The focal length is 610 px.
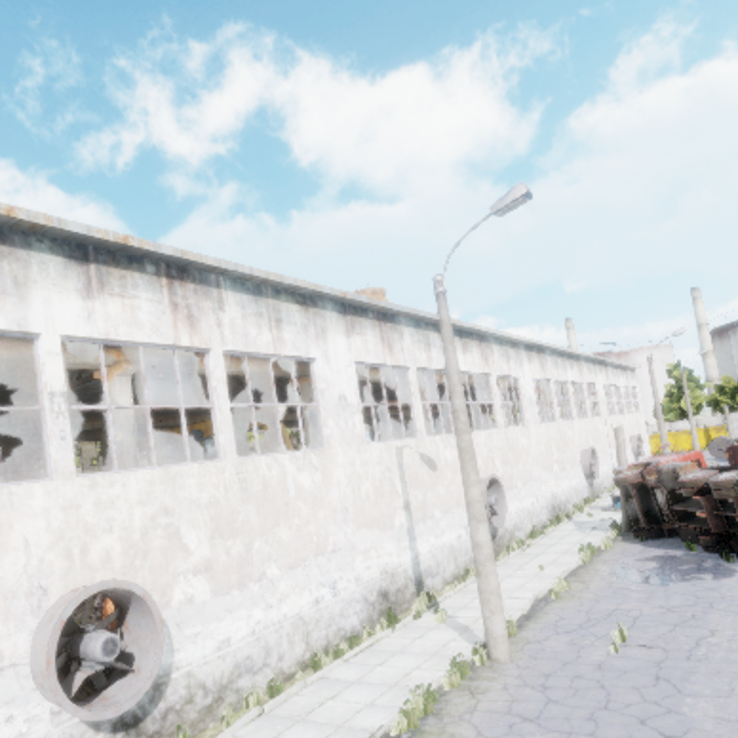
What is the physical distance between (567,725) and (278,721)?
5.50 meters

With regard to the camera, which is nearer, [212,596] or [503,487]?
[212,596]

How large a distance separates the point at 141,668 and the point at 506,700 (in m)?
6.84

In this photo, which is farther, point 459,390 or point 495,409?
point 495,409

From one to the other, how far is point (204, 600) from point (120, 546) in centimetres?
236

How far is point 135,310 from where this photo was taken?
12.5 metres

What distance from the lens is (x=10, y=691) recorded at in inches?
346

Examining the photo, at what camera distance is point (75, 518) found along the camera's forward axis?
10.4m

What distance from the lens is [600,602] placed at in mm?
17007

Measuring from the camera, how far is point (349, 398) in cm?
1855

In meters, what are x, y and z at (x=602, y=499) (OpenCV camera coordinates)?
(14.96, 8.60, 39.64)

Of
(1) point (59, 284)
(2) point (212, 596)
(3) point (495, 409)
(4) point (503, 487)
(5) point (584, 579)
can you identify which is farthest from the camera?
(3) point (495, 409)

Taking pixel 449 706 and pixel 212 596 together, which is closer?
pixel 449 706

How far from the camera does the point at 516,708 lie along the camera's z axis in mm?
10896

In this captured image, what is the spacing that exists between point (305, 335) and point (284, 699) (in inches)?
369

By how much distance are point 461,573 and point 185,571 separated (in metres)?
13.1

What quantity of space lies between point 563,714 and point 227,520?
25.3ft

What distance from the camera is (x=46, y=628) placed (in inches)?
362

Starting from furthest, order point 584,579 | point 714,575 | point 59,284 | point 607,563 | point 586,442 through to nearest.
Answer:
1. point 586,442
2. point 607,563
3. point 584,579
4. point 714,575
5. point 59,284

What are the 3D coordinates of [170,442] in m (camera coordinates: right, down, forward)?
(-8.63, 3.25, 25.66)

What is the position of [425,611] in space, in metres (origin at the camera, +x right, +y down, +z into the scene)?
(1.71, 7.59, 18.43)

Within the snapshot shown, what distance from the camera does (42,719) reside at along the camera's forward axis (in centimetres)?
909

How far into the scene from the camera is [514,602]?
1818cm
